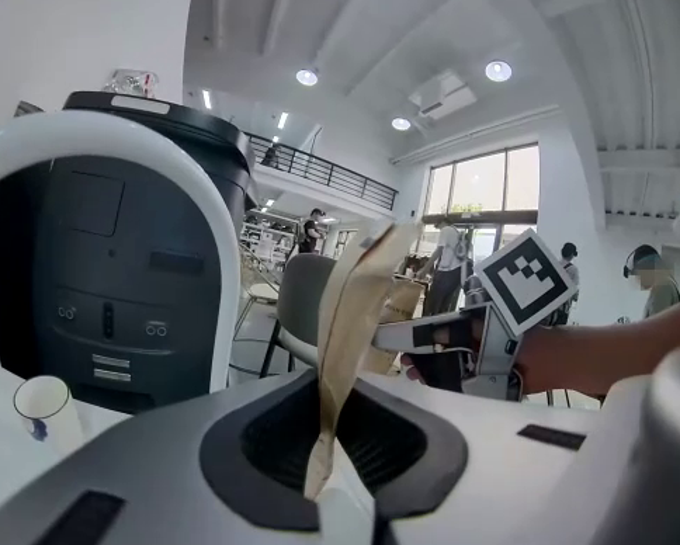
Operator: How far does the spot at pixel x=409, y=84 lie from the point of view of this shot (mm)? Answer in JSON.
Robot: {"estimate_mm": 3833}
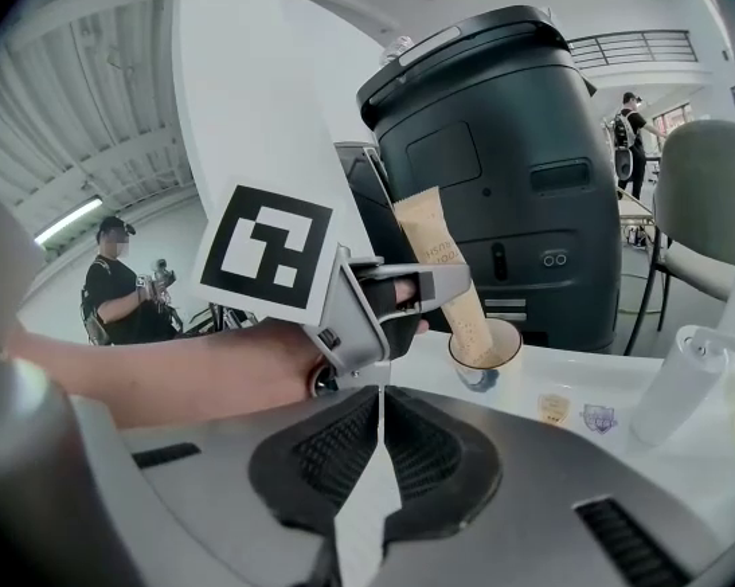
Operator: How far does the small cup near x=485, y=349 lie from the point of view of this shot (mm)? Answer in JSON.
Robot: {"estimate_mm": 186}
